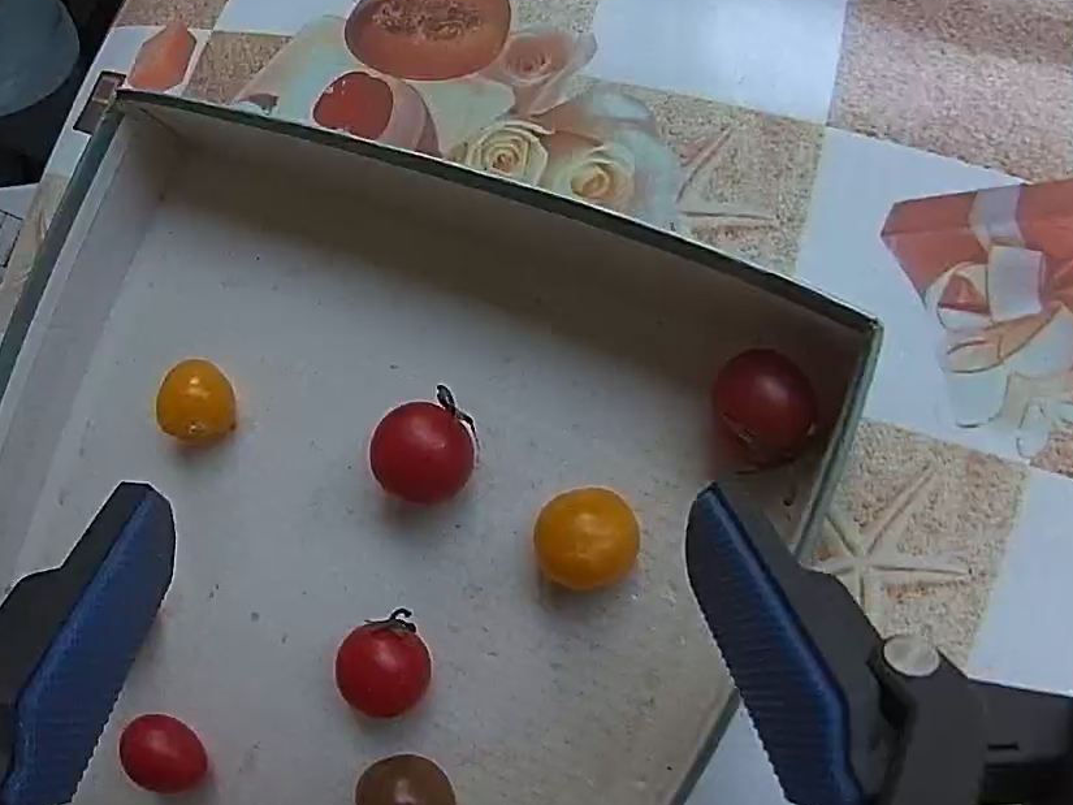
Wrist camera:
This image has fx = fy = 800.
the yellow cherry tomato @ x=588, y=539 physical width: 2cm
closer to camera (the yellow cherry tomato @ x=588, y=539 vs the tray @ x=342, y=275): the yellow cherry tomato
